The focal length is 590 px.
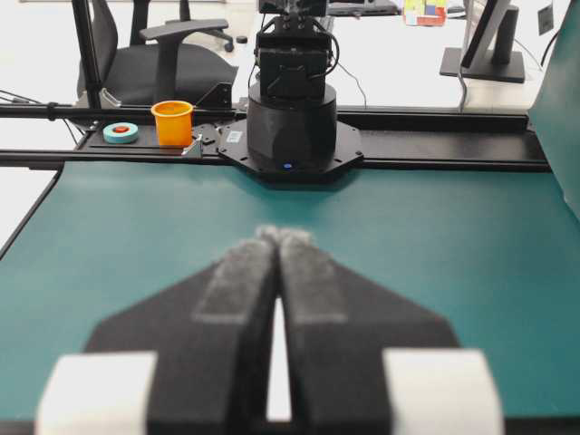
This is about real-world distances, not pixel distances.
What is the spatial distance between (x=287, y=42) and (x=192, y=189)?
0.716 ft

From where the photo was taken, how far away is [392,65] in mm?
1220

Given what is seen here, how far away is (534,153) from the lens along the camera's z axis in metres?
0.86

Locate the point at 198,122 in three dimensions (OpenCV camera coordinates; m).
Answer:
(-0.139, -0.162, 0.923)

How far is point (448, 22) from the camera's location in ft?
5.06

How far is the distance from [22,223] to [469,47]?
2.668 ft

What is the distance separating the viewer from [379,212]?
711 mm

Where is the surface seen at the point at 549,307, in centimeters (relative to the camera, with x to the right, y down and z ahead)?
(25.6, 7.9, 57.4)

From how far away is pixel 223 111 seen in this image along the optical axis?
3.071 ft

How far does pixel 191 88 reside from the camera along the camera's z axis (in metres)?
1.66

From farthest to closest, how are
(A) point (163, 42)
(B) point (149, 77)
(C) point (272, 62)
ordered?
(B) point (149, 77) > (A) point (163, 42) > (C) point (272, 62)

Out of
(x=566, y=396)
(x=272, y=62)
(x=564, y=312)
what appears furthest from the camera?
(x=272, y=62)

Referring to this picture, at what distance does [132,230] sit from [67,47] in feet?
6.66

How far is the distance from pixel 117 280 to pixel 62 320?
2.72 inches

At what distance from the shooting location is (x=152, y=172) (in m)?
0.78

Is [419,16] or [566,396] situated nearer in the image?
[566,396]

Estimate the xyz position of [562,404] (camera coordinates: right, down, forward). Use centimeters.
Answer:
(22.2, 14.4, 47.4)

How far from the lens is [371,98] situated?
1.06 metres

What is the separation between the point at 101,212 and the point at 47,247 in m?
0.08

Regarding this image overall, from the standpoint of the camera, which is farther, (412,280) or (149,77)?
(149,77)

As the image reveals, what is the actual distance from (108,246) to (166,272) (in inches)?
3.22

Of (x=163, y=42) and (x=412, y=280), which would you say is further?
(x=163, y=42)

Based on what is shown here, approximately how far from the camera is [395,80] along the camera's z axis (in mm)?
1143
